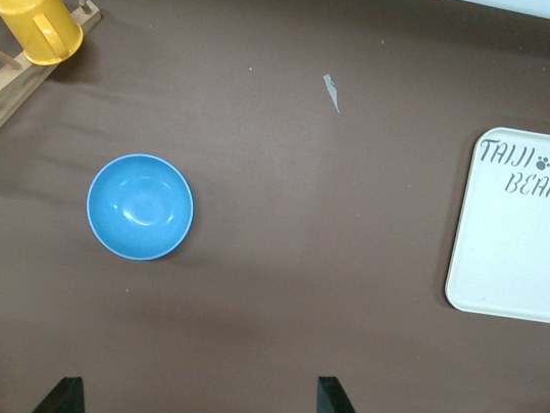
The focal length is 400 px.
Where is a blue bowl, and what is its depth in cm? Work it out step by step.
Position in the image: (140, 204)
Opposite edges: (87, 207), (193, 207)
Size in the image = 193 - 87 = 106 px
Actual size: about 13.5 cm
Distance = focal length * actual size / size in the image = 400 * 13.5 / 106 = 50.9 cm
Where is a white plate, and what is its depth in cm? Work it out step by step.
Position in the image: (499, 276)
Opposite edges: (497, 128), (497, 315)
Size in the image = 315 - 128 = 187 px
Actual size: about 27.2 cm
Distance = focal length * actual size / size in the image = 400 * 27.2 / 187 = 58.2 cm
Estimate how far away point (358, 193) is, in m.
0.560
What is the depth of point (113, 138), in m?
0.542
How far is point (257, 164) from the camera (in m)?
0.551
